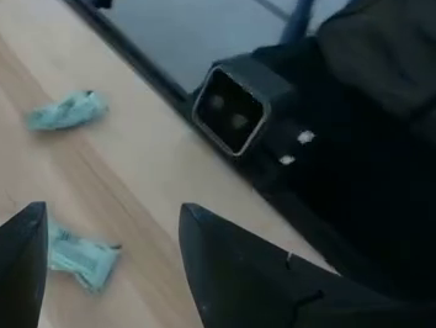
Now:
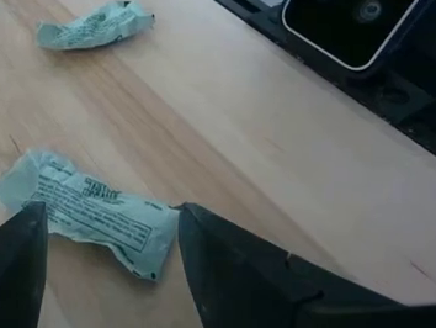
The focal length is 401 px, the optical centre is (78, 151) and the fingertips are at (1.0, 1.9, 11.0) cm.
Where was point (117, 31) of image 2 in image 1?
[82, 116]
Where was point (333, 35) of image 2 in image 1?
[221, 131]
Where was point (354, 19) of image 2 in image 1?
[231, 124]
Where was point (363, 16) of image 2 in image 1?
[236, 124]
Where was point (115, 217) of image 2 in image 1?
[77, 254]
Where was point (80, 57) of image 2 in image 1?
[55, 134]
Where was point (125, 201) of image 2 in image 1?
[83, 244]
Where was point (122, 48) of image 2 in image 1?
[86, 128]
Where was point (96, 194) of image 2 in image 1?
[66, 238]
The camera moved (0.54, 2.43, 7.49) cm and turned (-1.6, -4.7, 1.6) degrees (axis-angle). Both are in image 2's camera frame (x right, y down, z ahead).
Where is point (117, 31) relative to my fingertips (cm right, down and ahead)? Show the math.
In image 1: (82, 116)
Lens distortion: small
With the camera's turn undone = (82, 116) rotated by (1.6, 4.7, -1.6) degrees = (114, 104)
Parallax in y = 104 - 31 = 73 px
Pixels from centre = 104 - 151 = -47 px
Depth = (focal length * move down - pixels from centre * move ahead) / parallax = (401 * 2.43 - (-47) * 7.49) / 73 = (974.43 - (-352.03)) / 73 = 1326.46 / 73 = 18.2 cm
Right of the camera = (x - centre x) * depth / focal length = (117 - 78) * 18.2 / 401 = 1.8 cm
Down from the camera = (y - centre y) * depth / focal length = (31 - 151) * 18.2 / 401 = -5.4 cm
From the fingertips = (right, down, depth) - fingertips = (1.8, -5.4, 18.2) - (1.0, 1.9, 11.0) = (0.8, -7.3, 7.2) cm
Is that point where the fingertips would close? no
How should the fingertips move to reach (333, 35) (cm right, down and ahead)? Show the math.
In image 1: (221, 131)
Lens distortion: small
With the camera's turn undone = (221, 131) rotated by (1.6, 4.7, -1.6) degrees = (259, 114)
Parallax in y = 114 - 35 = 79 px
Pixels from centre = 114 - 151 = -37 px
Depth = (focal length * move down - pixels from centre * move ahead) / parallax = (401 * 2.43 - (-37) * 7.49) / 79 = (974.43 - (-277.13)) / 79 = 1251.56 / 79 = 15.8 cm
Right of the camera ≈ 10.2 cm
Down from the camera ≈ -4.6 cm
From the fingertips = (right, down, depth) - fingertips = (10.2, -4.6, 15.8) - (1.0, 1.9, 11.0) = (9.2, -6.5, 4.8) cm
Is that point where the fingertips would close? no
